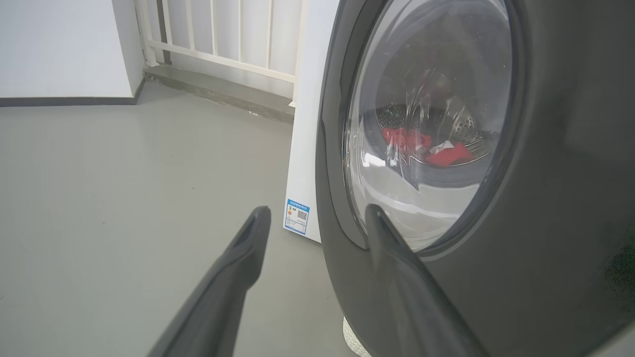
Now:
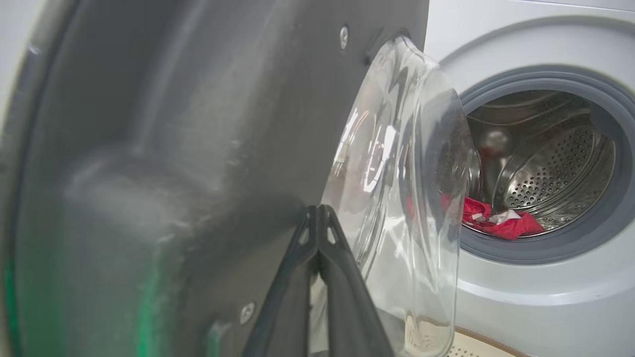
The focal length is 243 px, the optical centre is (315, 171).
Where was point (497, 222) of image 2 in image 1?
[435, 152]
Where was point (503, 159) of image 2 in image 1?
[448, 100]
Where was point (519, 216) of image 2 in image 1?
[452, 146]
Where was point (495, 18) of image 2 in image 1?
out of view
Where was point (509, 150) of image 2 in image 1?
[452, 90]
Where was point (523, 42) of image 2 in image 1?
out of view
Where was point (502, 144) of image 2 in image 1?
[446, 83]
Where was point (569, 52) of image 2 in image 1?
out of view
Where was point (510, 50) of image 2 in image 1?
out of view
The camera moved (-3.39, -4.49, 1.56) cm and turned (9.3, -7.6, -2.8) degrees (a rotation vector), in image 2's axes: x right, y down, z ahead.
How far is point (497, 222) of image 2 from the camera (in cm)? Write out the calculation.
Same point in image 1: (435, 152)
Lens distortion: small
Without the rotation = (435, 152) rotated by (-9.3, 7.6, 2.8) degrees = (478, 199)
Disparity in y = 199 - 222 = -23 px
Pixels from centre = 199 - 171 = 28 px
Depth = (focal length × move down - pixels from centre × move ahead) / disparity = (243 × (-4.49) - 28 × 1.56) / (-23) = (-1091.07 - 43.68) / (-23) = -1134.75 / (-23) = 49.3 cm
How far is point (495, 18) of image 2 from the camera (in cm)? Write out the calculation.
Same point in image 1: out of view, so can't triangulate
Depth ≈ 32.4 cm
